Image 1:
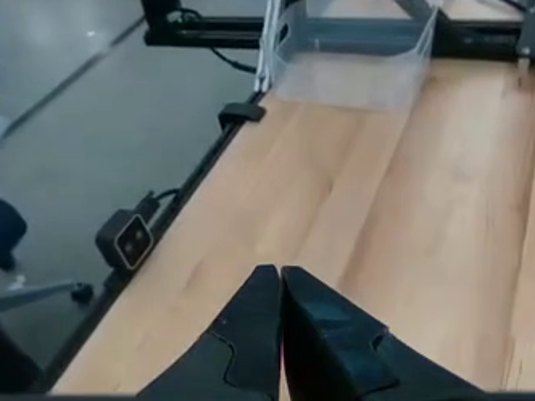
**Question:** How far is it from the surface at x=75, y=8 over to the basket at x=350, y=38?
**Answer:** 3.328 m.

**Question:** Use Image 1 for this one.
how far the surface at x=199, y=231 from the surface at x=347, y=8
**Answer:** 0.408 m.

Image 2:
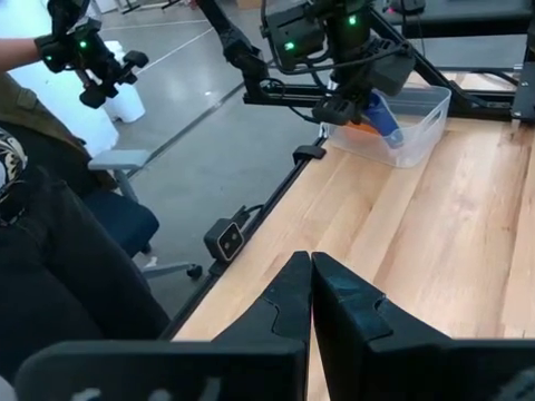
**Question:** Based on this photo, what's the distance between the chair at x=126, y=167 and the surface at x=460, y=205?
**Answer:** 1.163 m.

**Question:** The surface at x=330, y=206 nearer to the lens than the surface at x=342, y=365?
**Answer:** No.

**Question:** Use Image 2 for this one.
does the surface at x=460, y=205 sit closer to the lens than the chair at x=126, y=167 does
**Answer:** Yes.

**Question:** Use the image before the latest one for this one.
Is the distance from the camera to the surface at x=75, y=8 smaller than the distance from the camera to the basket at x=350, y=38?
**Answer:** No.

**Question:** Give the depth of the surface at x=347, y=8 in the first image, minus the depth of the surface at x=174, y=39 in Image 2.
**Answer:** -4.102 m.

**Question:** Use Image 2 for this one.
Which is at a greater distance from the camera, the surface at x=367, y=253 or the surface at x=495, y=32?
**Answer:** The surface at x=495, y=32.

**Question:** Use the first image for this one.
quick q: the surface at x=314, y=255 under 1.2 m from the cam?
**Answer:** Yes.

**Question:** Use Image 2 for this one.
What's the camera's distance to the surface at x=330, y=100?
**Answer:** 0.512 m.

